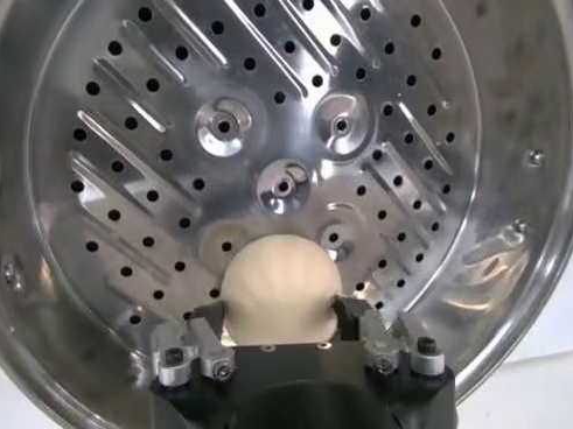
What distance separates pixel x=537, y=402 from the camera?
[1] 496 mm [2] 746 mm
[1] 496 mm
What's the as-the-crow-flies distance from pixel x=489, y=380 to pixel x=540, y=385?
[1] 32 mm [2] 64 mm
[2] 64 mm
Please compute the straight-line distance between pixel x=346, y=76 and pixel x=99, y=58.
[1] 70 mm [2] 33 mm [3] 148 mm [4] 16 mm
[3] 148 mm
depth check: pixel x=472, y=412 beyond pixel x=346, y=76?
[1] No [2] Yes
[2] Yes
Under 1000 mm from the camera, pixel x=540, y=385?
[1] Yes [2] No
[1] Yes
